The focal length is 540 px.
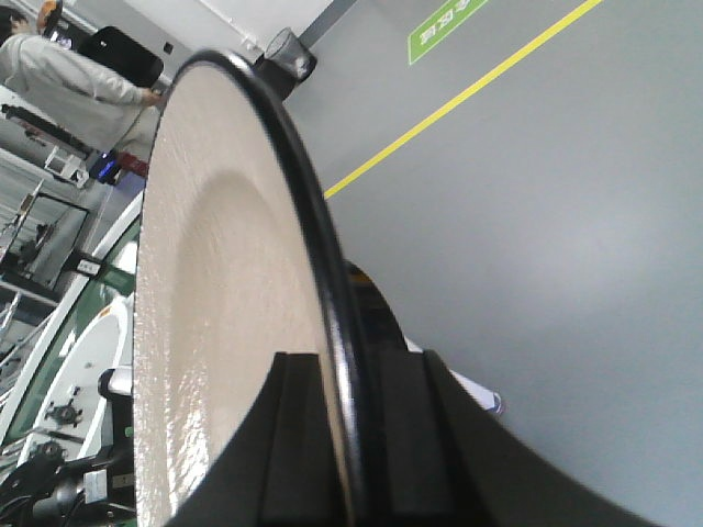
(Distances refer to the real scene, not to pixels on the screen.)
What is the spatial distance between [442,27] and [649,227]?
4.894 ft

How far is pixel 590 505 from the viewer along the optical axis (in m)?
0.068

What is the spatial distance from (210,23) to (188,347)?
146.21 inches

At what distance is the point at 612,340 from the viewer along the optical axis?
1249mm

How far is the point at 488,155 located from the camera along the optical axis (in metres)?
1.821

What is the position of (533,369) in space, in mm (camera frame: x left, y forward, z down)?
(-456, 1365, 307)

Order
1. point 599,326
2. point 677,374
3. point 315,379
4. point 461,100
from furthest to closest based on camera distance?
point 461,100, point 599,326, point 677,374, point 315,379

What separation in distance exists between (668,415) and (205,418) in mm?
1160

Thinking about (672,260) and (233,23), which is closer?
(672,260)

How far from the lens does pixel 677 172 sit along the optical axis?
1317 mm

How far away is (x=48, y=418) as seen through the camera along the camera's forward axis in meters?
1.605

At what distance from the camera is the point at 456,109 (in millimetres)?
2069

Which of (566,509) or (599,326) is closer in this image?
(566,509)

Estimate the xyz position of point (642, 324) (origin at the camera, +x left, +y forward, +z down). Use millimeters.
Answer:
(-647, 1216, 172)

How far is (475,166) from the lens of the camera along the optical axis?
1.850m

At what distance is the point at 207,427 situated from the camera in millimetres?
215

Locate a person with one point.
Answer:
(65, 73)

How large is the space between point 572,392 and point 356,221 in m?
1.168
